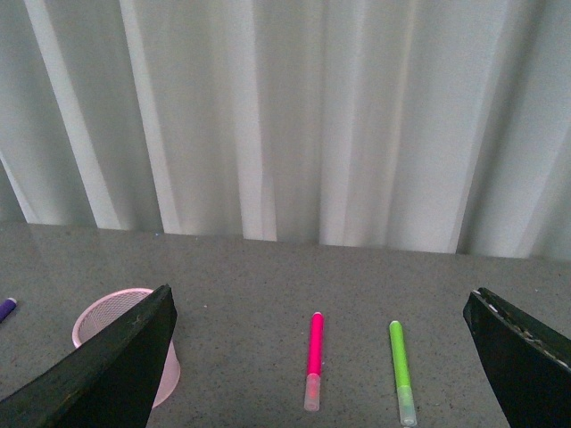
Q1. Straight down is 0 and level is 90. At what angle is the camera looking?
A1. Approx. 61 degrees.

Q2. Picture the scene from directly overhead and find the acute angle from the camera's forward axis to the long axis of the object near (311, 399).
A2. Approx. 8 degrees.

